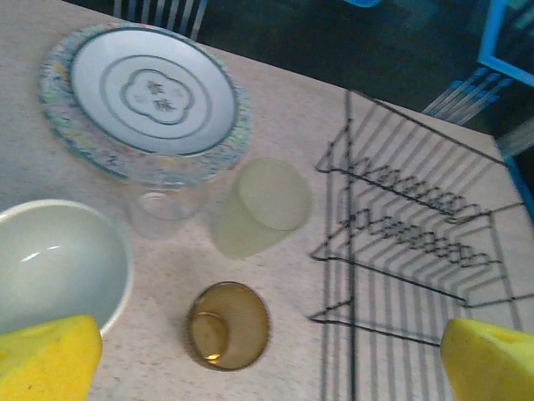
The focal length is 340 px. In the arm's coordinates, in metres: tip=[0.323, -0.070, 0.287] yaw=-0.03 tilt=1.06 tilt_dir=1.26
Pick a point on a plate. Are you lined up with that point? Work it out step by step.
Plate: at (146, 92)
Going straight down, the gripper lands at: (137, 382)
Error right in the picture ~ -0.053 m (measured in the arm's xy plane; from this camera angle, the point appears right of the landing spot)
Error up in the picture ~ 0.322 m
Picture right, in the arm's axes = (cos(yaw), sin(yaw)) = (cos(-0.03), sin(-0.03)) = (1.000, -0.030)
Picture up, in the arm's axes = (-sin(yaw), cos(yaw)) = (0.030, 1.000)
Move = error right * picture right + error up * picture up = -0.053 * (1.000, -0.030) + 0.322 * (0.030, 1.000) = (-0.043, 0.324) m
Goal = tip + move = (0.323, -0.070) + (-0.043, 0.324) = (0.280, 0.254) m
Length of the move = sqrt((-0.043)**2 + 0.324**2) = 0.327 m
Lined up (within 0.02 m)? 0.327 >= 0.02, so no
